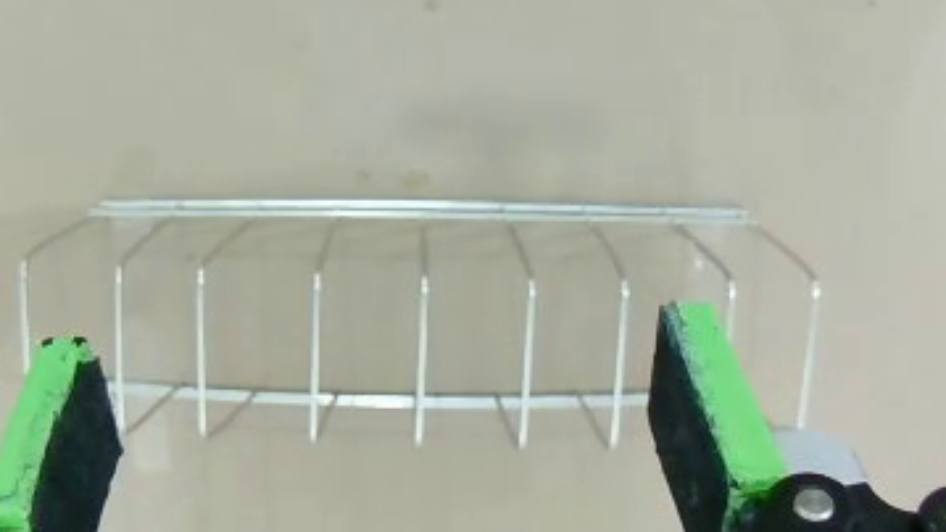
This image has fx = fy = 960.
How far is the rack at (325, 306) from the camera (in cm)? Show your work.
Physical size ≈ 11.4 cm
Edge pixels: (416, 444), (422, 201)
Size in pixels = √((422 - 416)² + (444 - 201)²) = 243 px
Distance = focal length · physical size / size in pixels = 960 · 11.4 / 243 = 45.0 cm
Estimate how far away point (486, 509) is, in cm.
43.2
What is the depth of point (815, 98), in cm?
42.3
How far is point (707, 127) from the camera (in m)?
0.42
